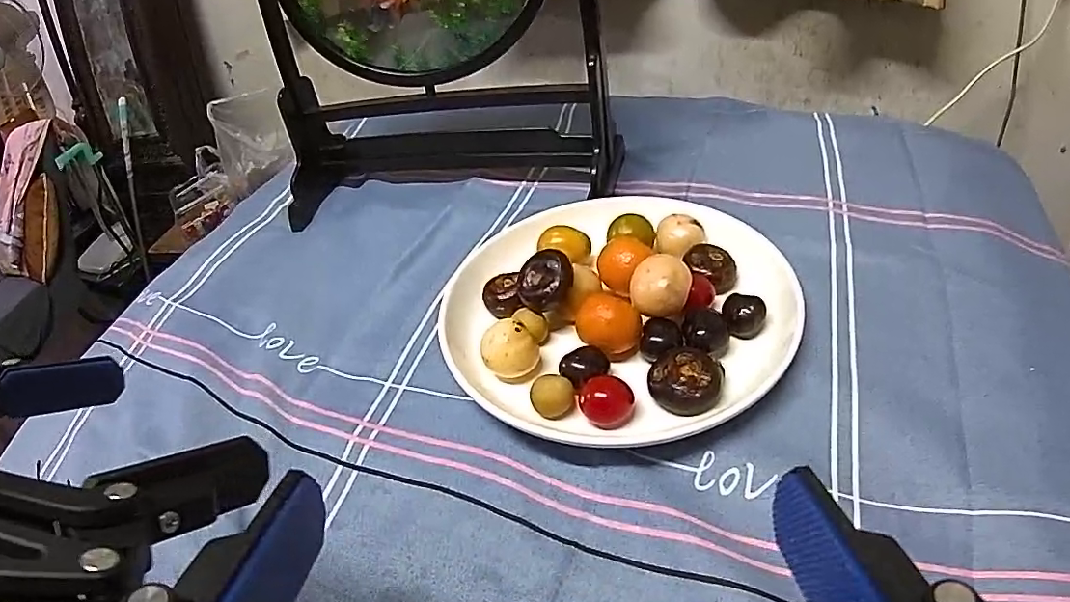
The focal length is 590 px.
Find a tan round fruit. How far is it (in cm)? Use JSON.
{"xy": [659, 286], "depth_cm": 38.7}
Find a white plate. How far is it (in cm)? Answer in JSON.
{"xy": [761, 359], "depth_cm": 37.0}
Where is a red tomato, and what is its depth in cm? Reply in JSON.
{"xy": [606, 398], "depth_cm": 34.7}
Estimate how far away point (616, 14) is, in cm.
107.1
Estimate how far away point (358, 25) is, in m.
0.522
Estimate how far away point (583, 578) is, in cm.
29.5
